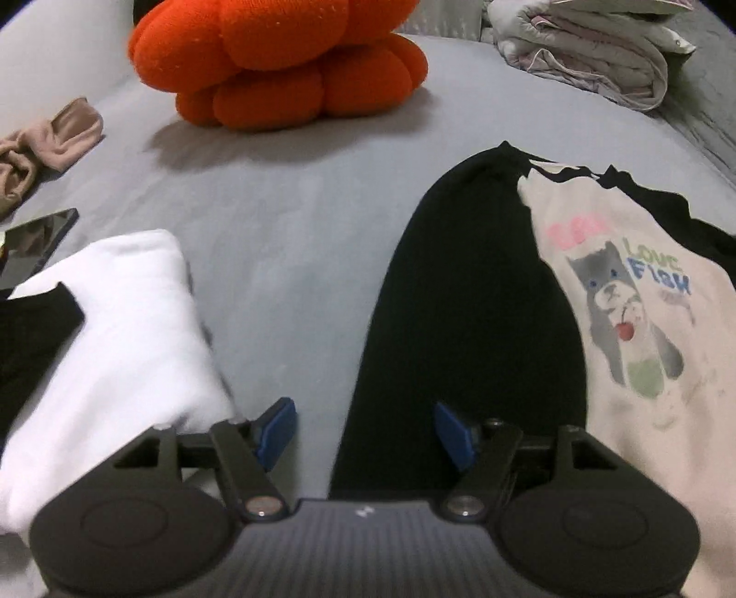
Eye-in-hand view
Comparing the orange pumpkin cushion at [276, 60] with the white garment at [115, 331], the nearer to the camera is the white garment.
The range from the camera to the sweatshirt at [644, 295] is 0.205 m.
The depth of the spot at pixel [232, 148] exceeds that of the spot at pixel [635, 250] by 0.094 m.
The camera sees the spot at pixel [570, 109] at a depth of 0.480 m.
